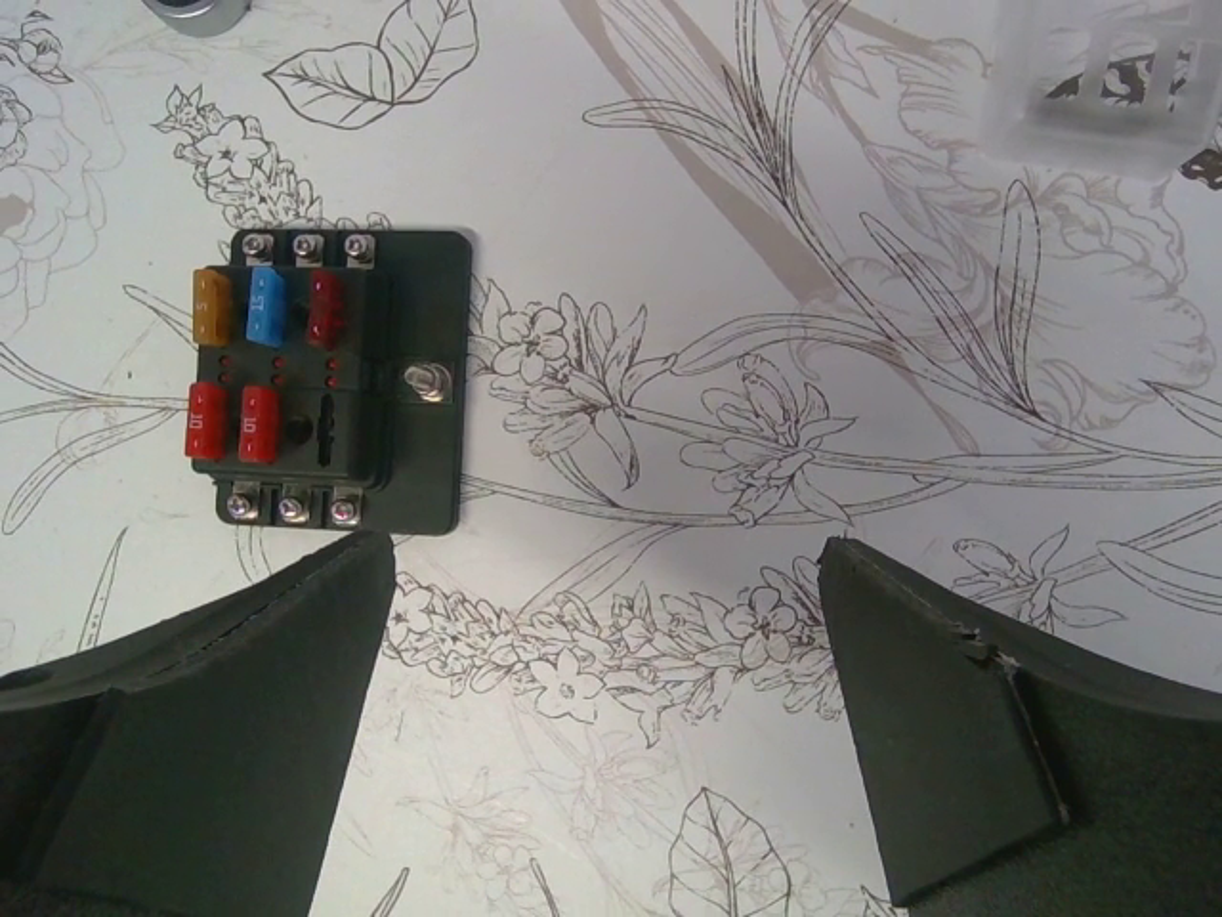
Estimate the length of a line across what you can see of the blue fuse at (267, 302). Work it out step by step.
Actual span ≈ 2.0 cm
Endpoints: (263, 344), (272, 268)
Apparent span = sqrt((272 - 263)^2 + (344 - 268)^2) = 77 px
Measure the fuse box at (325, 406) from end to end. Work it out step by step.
Actual span ≈ 8.4 cm
Endpoints: (320, 527), (334, 231)
Apparent span = sqrt((334 - 320)^2 + (527 - 231)^2) = 296 px
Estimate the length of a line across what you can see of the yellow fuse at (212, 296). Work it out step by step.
Actual span ≈ 1.9 cm
Endpoints: (212, 270), (212, 344)
Apparent span = 344 - 270 = 74 px
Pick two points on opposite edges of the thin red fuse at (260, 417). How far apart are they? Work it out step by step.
Actual span ≈ 1.9 cm
Endpoints: (257, 463), (262, 387)
Apparent span = sqrt((262 - 257)^2 + (463 - 387)^2) = 76 px
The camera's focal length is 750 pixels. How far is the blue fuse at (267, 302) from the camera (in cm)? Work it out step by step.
Depth = focal length * actual span / apparent span = 750 * 2.0 / 77 = 19.5 cm
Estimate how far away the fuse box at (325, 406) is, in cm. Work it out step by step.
Depth = focal length * actual span / apparent span = 750 * 8.4 / 296 = 21.3 cm
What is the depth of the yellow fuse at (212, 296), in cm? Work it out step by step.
Depth = focal length * actual span / apparent span = 750 * 1.9 / 74 = 19.3 cm
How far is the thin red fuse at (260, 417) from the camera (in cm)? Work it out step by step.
Depth = focal length * actual span / apparent span = 750 * 1.9 / 76 = 18.8 cm
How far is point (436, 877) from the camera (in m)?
0.212
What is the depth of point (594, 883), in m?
0.208
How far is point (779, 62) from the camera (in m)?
0.207
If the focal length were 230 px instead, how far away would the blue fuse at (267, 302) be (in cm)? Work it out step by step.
Depth = focal length * actual span / apparent span = 230 * 2.0 / 77 = 6.0 cm
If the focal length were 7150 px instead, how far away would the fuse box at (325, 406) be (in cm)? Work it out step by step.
Depth = focal length * actual span / apparent span = 7150 * 8.4 / 296 = 202.9 cm
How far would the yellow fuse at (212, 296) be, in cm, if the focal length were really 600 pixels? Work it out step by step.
Depth = focal length * actual span / apparent span = 600 * 1.9 / 74 = 15.4 cm
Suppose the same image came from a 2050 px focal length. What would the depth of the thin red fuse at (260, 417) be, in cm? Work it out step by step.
Depth = focal length * actual span / apparent span = 2050 * 1.9 / 76 = 51.2 cm
